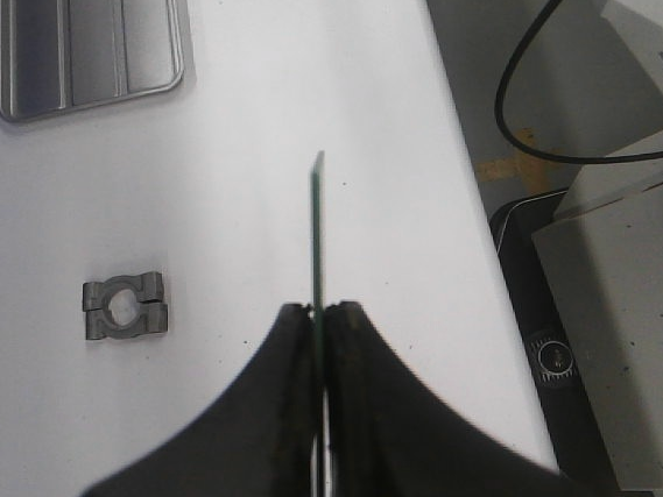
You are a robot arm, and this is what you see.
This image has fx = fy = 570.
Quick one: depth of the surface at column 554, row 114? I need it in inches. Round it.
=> around 44 in
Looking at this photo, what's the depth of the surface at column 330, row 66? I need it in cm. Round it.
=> around 40 cm
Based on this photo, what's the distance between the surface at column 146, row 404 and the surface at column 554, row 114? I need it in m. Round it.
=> around 1.01 m
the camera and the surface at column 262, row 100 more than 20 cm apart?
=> yes
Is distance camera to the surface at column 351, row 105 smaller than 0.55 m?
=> yes
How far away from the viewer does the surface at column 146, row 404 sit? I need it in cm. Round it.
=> around 37 cm
